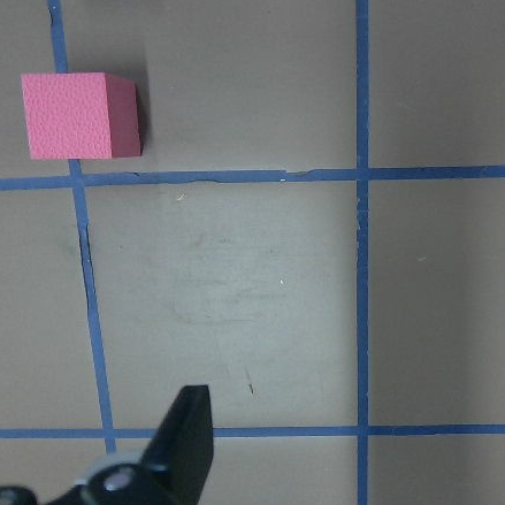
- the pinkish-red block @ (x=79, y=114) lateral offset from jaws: left 0.20 m
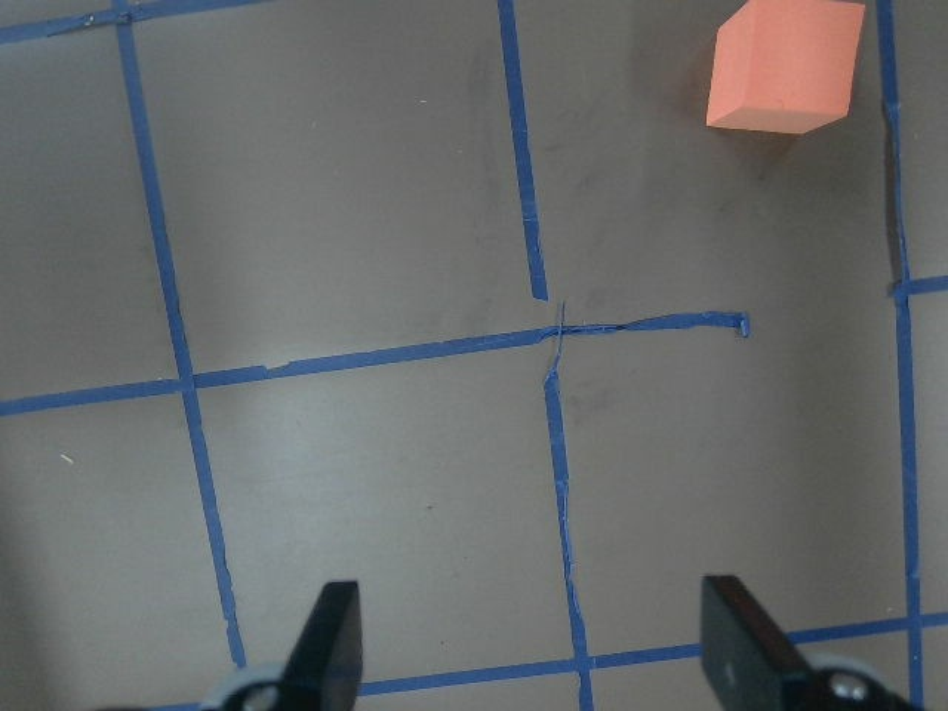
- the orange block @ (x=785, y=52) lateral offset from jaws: right 0.16 m
